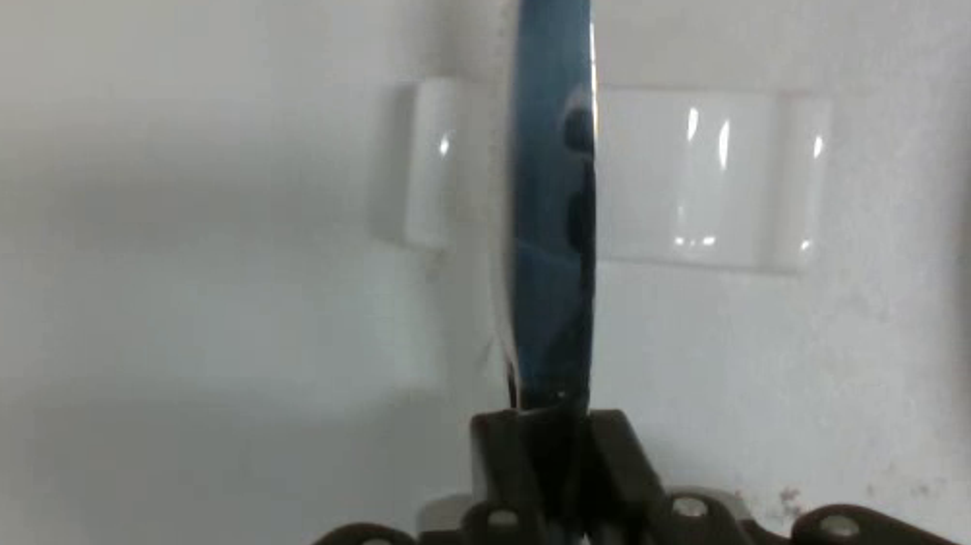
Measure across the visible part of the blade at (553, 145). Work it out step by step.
Real span ≈ 1.2 cm
Endpoints: (511, 145), (594, 145)
Span in pixels = 594 - 511 = 83 px
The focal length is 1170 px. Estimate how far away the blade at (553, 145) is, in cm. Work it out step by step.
Depth = focal length * real span / span in pixels = 1170 * 1.2 / 83 = 16.9 cm
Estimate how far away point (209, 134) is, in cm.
24.9
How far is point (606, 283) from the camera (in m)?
0.238
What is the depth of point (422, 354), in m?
0.246
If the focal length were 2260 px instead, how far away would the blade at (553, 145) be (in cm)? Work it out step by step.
Depth = focal length * real span / span in pixels = 2260 * 1.2 / 83 = 32.7 cm
